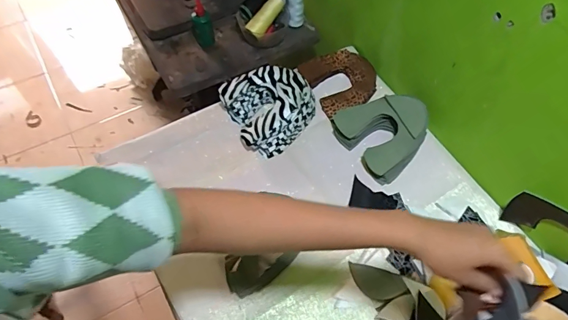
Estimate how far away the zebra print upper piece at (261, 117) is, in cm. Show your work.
Edges: (240, 74), (282, 152)
True span ≈ 18.2 cm
Span in the image = √((282 − 240)² + (152 − 74)²) = 89 px
Focal length ≈ 390 px
Depth = focal length × true span ÷ span in the image = 390 × 18.2 ÷ 89 = 79.8 cm
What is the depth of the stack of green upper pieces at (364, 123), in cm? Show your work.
Edges: (339, 110), (399, 175)
True span ≈ 17.8 cm
Span in the image = √((399 − 339)² + (175 − 110)²) = 88 px
Depth = focal length × true span ÷ span in the image = 390 × 17.8 ÷ 88 = 78.9 cm
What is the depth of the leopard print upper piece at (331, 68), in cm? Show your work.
Edges: (310, 86), (367, 60)
True span ≈ 14.0 cm
Span in the image = √((367 − 310)² + (86 − 60)²) = 63 px
Depth = focal length × true span ÷ span in the image = 390 × 14.0 ÷ 63 = 86.7 cm
